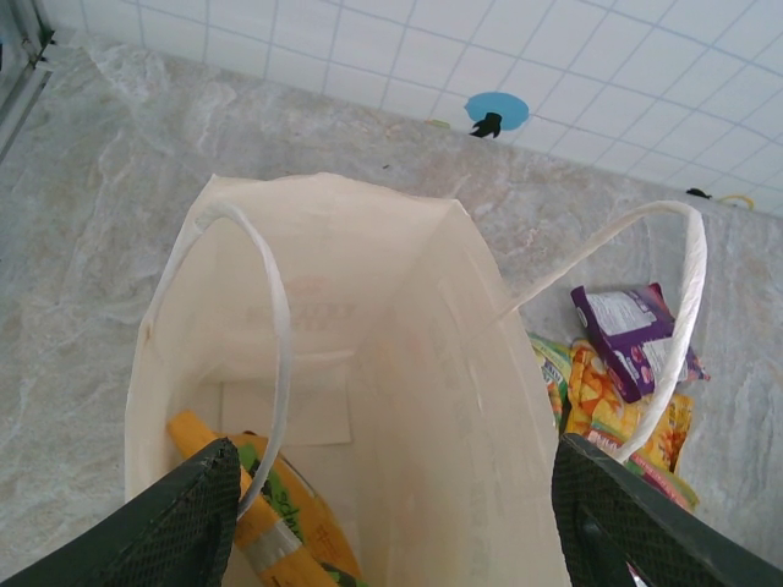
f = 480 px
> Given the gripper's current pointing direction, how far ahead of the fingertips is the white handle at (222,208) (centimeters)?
11.8 cm.
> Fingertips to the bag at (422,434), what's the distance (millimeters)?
212 mm.
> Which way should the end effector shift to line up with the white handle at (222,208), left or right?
Left.
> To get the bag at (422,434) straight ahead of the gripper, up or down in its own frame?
Down.
